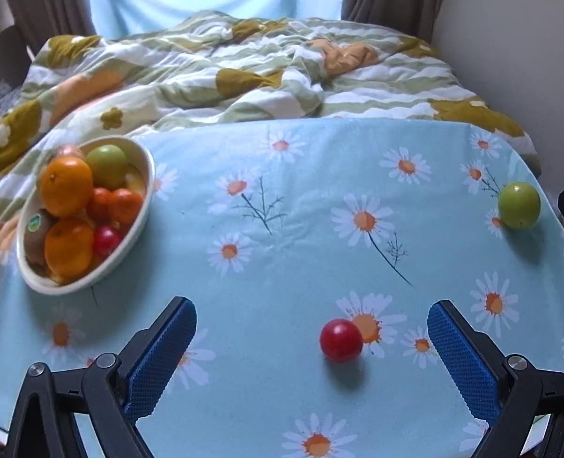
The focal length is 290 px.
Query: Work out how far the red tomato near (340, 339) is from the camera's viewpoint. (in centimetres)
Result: 18.8
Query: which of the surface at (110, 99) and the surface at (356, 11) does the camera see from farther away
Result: surface at (356, 11)
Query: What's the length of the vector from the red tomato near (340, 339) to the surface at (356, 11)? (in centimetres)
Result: 143.8
